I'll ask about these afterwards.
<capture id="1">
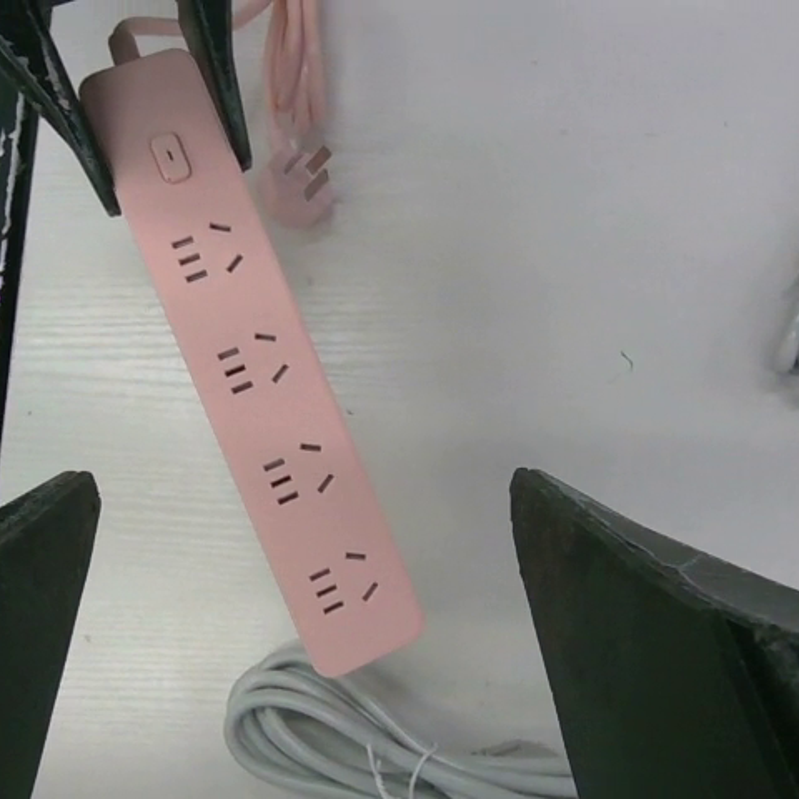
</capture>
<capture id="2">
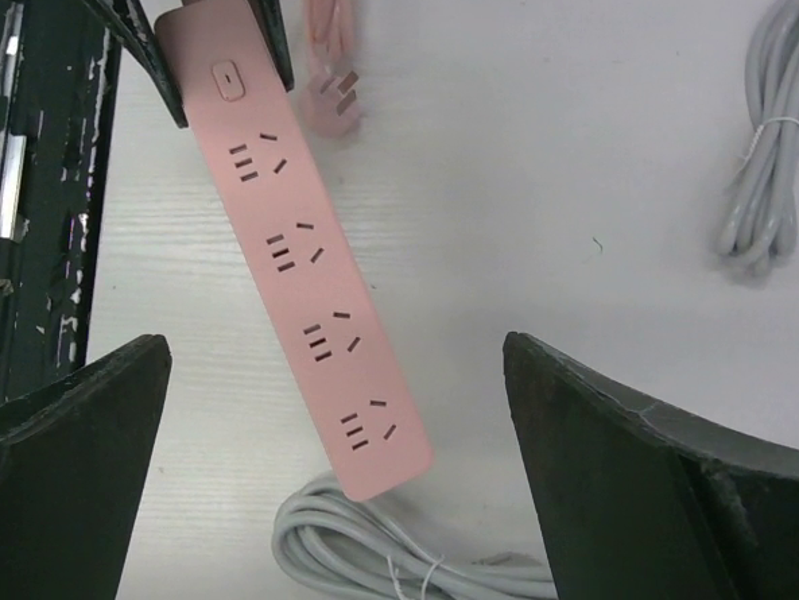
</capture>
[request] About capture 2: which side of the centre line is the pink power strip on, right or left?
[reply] left
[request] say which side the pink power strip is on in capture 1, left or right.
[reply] left
